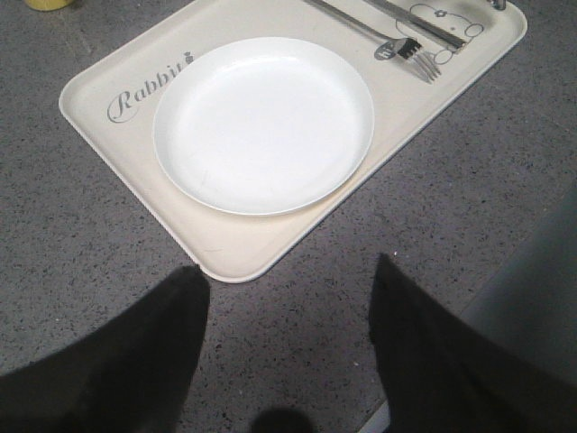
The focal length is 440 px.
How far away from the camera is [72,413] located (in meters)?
0.06

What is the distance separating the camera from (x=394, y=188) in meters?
0.35

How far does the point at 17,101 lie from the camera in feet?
1.40

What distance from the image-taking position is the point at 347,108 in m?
0.38

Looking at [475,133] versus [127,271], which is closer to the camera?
[127,271]

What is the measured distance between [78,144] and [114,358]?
14.35 inches

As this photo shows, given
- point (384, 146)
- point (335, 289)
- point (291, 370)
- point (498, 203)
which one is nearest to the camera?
point (291, 370)

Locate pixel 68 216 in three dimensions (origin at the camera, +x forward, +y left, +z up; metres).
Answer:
(0.359, 0.178, -0.016)

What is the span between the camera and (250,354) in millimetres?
297

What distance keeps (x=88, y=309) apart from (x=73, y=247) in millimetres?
54

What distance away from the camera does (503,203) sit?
338mm

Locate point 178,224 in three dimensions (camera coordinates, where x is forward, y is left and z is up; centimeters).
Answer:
(34.6, 8.6, -2.2)

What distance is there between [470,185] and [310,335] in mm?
170

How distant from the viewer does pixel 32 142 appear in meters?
0.40

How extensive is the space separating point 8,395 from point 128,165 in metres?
0.33

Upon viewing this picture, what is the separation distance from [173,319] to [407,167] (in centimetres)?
29.4

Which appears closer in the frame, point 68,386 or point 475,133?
point 68,386

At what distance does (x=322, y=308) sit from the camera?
309 millimetres

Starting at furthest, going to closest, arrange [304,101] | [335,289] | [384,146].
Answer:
1. [304,101]
2. [384,146]
3. [335,289]

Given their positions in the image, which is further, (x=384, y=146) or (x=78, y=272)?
(x=384, y=146)

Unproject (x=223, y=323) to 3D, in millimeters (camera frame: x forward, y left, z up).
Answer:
(309, 46, -88)

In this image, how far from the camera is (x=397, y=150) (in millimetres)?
361

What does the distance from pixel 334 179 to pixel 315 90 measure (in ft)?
0.31
